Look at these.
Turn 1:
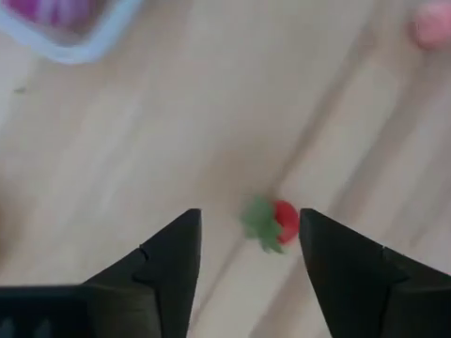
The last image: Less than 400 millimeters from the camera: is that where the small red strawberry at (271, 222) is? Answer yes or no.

Yes.

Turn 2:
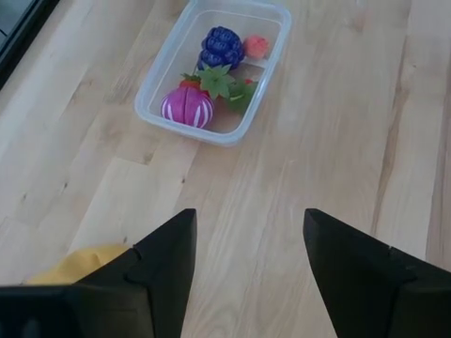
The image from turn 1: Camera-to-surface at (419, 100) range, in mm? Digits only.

222

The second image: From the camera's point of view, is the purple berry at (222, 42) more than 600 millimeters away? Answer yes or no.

No.

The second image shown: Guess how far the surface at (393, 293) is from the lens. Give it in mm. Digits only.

59

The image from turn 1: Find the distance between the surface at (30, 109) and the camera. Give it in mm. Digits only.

213

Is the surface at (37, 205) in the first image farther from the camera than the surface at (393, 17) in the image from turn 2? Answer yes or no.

No.

